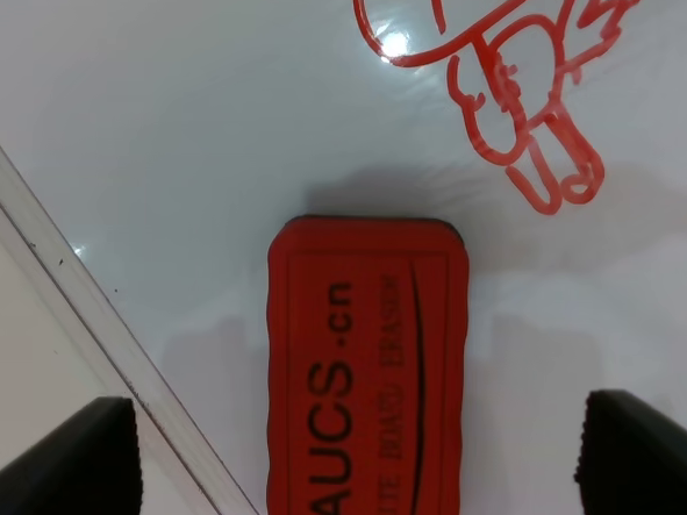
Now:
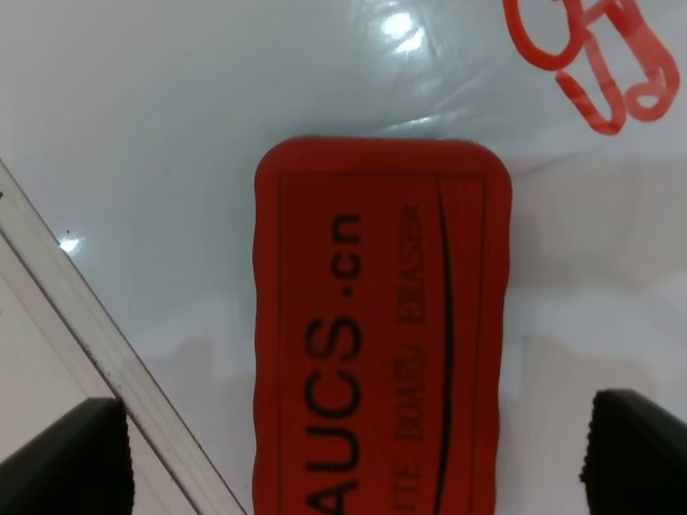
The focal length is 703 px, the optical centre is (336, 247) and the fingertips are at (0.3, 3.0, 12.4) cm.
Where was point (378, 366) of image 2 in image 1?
[366, 400]
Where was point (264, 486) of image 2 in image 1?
[276, 496]
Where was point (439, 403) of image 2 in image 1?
[414, 429]
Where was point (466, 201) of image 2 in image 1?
[433, 274]
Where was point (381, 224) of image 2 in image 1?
[367, 291]
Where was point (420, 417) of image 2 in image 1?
[399, 440]
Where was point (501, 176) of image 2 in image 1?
[460, 253]
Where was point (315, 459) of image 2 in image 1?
[316, 474]
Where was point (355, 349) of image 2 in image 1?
[347, 387]
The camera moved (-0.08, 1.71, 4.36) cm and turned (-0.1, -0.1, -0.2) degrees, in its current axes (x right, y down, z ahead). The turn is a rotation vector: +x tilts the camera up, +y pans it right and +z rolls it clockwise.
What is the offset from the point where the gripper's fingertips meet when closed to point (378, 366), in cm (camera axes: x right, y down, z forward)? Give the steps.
Same point in image 1: (366, 400)
Lens distortion: small
Corrected for the turn = (366, 400) rotated by (0.1, 0.1, 0.2) degrees = (367, 399)
Shift in y = 399 - 366 = 33 px
Pixels from centre = 399 - 247 = 152 px
Depth = (focal length * move down - pixels from centre * move ahead) / shift = (703 * 1.71 - 152 * 4.36) / 33 = (1202.13 - 662.72) / 33 = 539.41 / 33 = 16.3 cm
Right of the camera = (x - centre x) * depth / focal length = (378 - 336) * 16.3 / 703 = 1.0 cm
Down from the camera = (y - centre y) * depth / focal length = (366 - 247) * 16.3 / 703 = 2.8 cm
Offset = (right, down, depth) - fingertips = (1.0, 2.8, 16.3) - (0.3, 3.0, 12.4) = (0.7, -0.2, 3.9) cm
Between the fingers? no
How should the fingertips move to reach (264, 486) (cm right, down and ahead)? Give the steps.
Same point in image 1: (276, 496)
Lens distortion: small
Corrected for the turn = (276, 496) rotated by (0.1, 0.1, 0.2) degrees = (276, 494)
Shift in x = 276 - 264 = 12 px
Pixels from centre = 276 - 336 = -60 px
Depth = (focal length * move right - pixels from centre * move ahead) / shift = (703 * (-0.08) - (-60) * 4.36) / 12 = (-56.24 - (-261.6)) / 12 = 205.36 / 12 = 17.1 cm
Right of the camera = (x - centre x) * depth / focal length = (264 - 336) * 17.1 / 703 = -1.8 cm
Down from the camera = (y - centre y) * depth / focal length = (486 - 247) * 17.1 / 703 = 5.8 cm
Offset = (right, down, depth) - fingertips = (-1.8, 5.8, 17.1) - (0.3, 3.0, 12.4) = (-2.1, 2.8, 4.7) cm
Between the fingers? no
